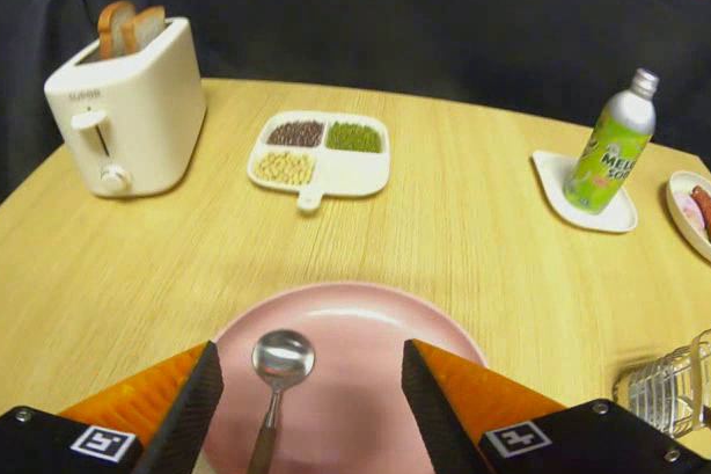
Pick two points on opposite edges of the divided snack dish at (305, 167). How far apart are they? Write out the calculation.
True size: about 15.9 cm
Opposite edges: (250, 156), (388, 168)
Size in the image = sqrt((388 - 250)^2 + (168 - 156)^2) = 139 px
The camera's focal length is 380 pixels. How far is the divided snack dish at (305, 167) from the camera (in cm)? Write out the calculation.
Depth = focal length * true size / size in the image = 380 * 15.9 / 139 = 43.5 cm
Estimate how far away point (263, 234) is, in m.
0.358
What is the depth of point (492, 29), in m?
0.515
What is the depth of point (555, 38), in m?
0.480
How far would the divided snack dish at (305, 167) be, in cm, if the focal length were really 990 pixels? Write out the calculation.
Depth = focal length * true size / size in the image = 990 * 15.9 / 139 = 113.2 cm
